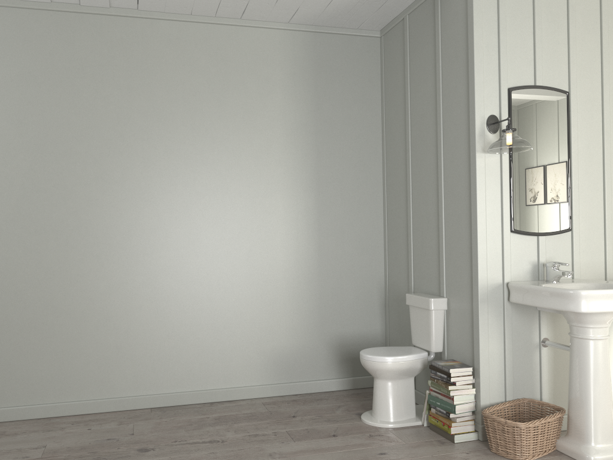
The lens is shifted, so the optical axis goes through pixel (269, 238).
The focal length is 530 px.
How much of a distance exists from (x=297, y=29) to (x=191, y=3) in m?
0.83

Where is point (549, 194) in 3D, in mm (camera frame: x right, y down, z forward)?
(1648, -255, 3117)

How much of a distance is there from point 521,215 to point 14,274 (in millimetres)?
3197

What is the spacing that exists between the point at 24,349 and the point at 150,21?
240cm

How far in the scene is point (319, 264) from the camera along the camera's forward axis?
158 inches

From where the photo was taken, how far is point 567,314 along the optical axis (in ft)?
9.13

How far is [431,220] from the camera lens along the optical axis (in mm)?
3487

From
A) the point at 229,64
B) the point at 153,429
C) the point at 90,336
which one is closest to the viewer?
the point at 153,429

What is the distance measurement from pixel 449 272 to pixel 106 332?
231cm

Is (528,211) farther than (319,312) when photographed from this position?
No

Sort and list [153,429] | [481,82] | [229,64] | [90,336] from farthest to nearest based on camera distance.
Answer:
[229,64]
[90,336]
[153,429]
[481,82]

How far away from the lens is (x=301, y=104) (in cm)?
399

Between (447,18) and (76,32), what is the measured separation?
95.9 inches

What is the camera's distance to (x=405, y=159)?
3.81 meters

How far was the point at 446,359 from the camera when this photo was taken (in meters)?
3.34

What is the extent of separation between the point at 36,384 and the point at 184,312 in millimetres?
1079

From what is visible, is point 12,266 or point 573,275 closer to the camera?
point 573,275

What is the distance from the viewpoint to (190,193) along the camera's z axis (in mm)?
3787

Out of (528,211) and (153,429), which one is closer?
(528,211)

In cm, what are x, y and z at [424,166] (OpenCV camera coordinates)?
(105, -48, 356)

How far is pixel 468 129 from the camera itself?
309 centimetres

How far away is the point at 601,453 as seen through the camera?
105 inches

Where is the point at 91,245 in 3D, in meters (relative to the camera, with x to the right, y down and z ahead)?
(-1.22, 0.05, 3.62)
